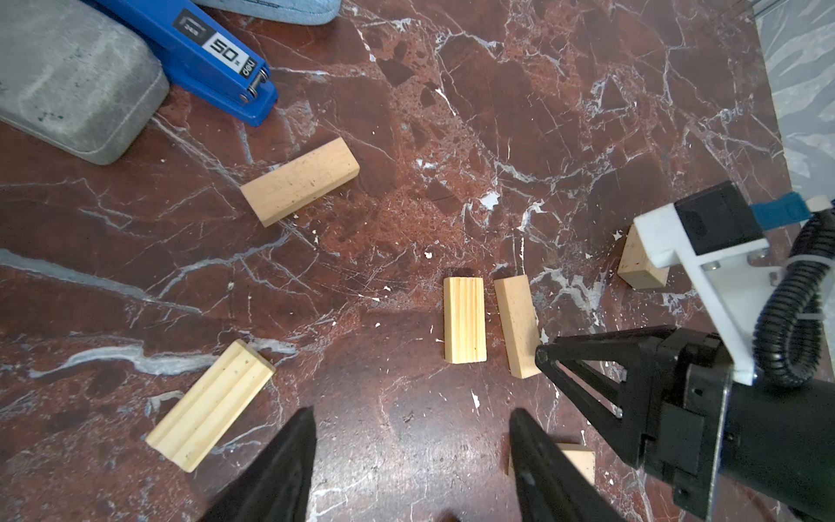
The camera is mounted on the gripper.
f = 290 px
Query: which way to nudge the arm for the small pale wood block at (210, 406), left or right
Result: Left.
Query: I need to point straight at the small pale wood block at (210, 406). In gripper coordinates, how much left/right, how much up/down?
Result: 11.4cm to the left, then 5.5cm down.
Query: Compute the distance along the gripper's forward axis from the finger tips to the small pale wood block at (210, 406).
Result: About 5.2cm.
